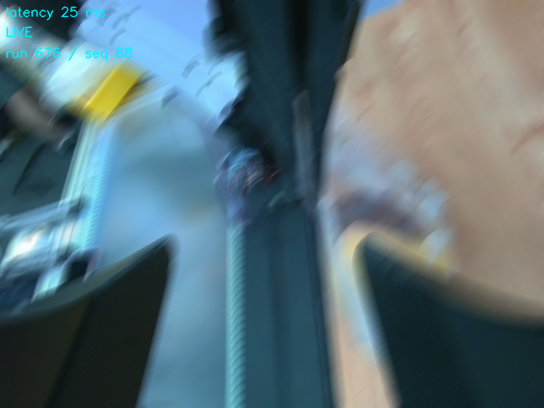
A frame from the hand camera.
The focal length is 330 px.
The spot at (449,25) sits 20.2 inches from the camera.
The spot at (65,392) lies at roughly 2.9 inches from the camera.
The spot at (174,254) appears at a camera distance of 22.0 inches.
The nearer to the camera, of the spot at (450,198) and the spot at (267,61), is the spot at (267,61).
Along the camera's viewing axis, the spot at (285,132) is 5.5 inches out.
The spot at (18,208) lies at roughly 99.8 inches from the camera.
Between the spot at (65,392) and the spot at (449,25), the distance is 25.1 inches.
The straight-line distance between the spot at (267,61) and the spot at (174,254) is 18.9 inches.
